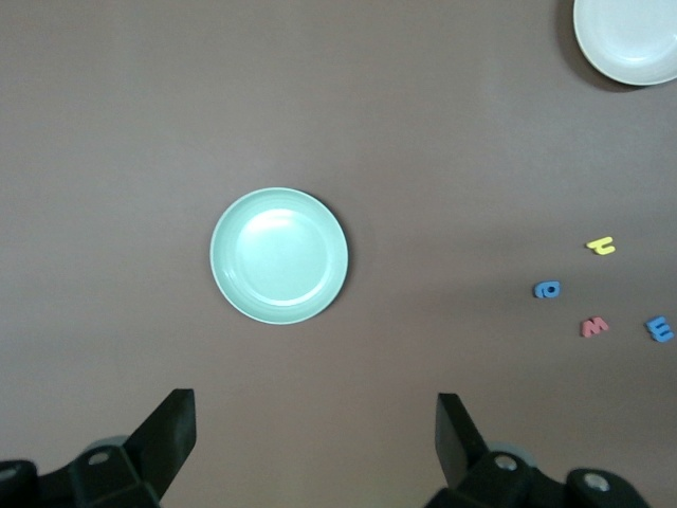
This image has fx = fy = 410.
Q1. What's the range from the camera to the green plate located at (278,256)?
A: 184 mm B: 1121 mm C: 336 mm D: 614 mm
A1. D

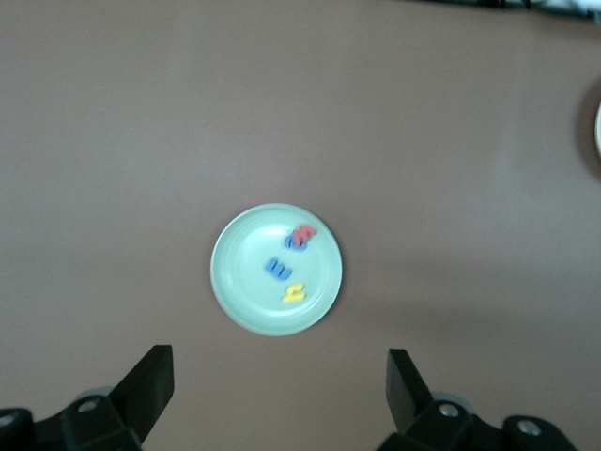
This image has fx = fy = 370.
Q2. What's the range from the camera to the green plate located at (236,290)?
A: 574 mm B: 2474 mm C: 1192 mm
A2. A

